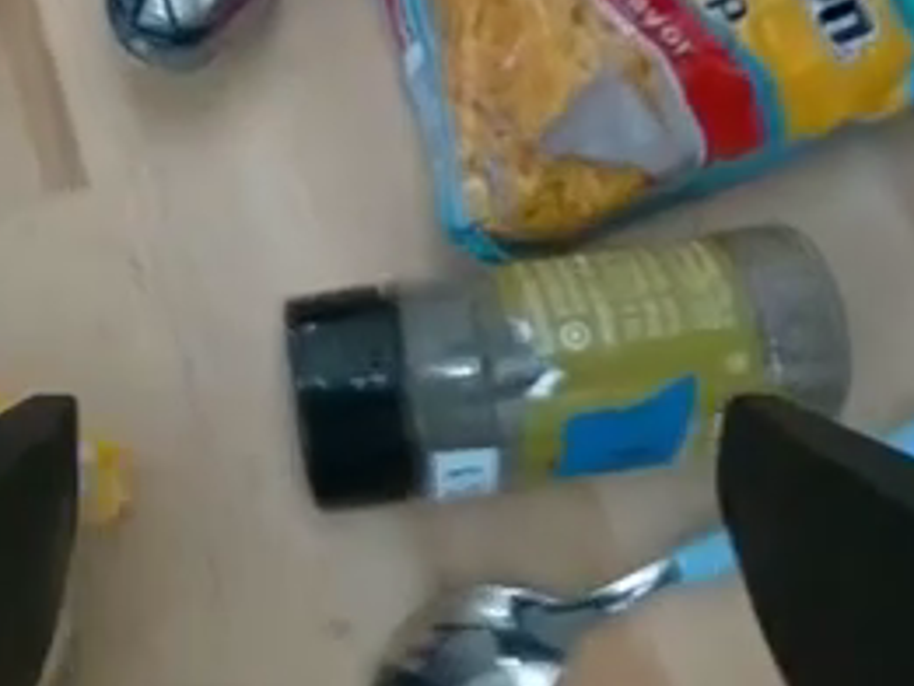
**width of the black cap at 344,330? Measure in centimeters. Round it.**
Approx. 2 centimeters

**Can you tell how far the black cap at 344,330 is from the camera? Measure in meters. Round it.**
Approx. 0.22 meters

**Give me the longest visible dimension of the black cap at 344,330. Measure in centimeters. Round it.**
Approx. 4 centimeters

